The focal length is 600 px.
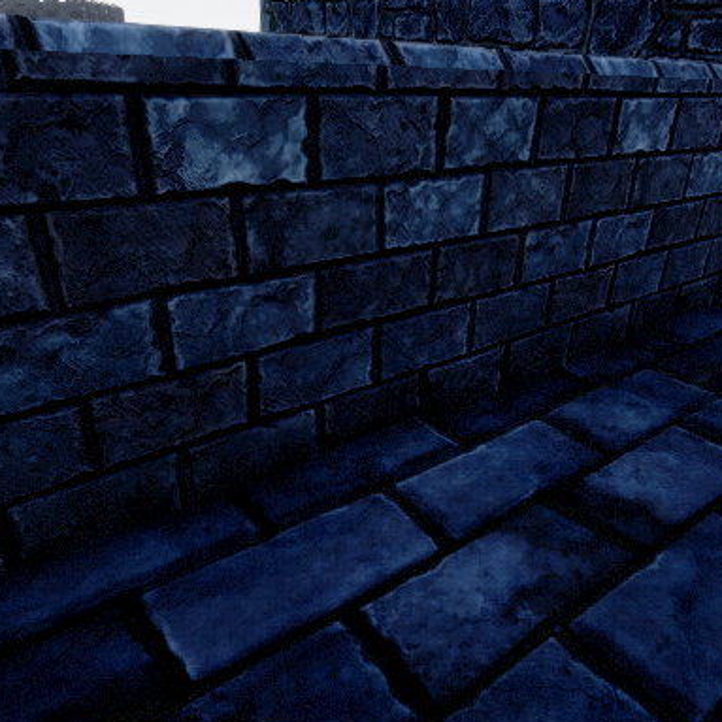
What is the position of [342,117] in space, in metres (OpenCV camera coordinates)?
(-0.04, -0.53, 1.36)

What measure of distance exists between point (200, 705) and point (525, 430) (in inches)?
46.1

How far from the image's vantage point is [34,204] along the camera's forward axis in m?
1.07

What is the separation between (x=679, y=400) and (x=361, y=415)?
43.8 inches

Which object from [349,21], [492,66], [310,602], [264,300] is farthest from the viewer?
[349,21]

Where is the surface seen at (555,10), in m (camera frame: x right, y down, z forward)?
(1.72, -3.06, 5.37)

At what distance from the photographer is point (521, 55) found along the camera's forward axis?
5.43 feet

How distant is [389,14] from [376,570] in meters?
7.26

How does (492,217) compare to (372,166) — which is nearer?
(372,166)

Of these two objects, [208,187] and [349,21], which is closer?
[208,187]

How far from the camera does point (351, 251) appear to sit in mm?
1503

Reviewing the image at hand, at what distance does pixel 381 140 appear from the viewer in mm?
1442

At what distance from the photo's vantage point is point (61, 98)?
104cm

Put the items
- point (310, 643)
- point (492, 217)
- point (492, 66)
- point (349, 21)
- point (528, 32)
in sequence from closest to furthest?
point (310, 643)
point (492, 66)
point (492, 217)
point (528, 32)
point (349, 21)

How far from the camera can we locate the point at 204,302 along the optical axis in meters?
1.32

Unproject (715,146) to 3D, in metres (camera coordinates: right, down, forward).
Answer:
(1.40, -0.84, 2.36)

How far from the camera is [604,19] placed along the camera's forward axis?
16.5ft

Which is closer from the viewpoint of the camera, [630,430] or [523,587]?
[523,587]

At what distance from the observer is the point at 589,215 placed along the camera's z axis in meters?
2.03

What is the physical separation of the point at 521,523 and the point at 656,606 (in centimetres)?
35

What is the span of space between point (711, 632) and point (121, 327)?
4.30 ft

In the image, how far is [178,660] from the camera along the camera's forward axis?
1.11 m

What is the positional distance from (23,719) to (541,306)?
177 centimetres
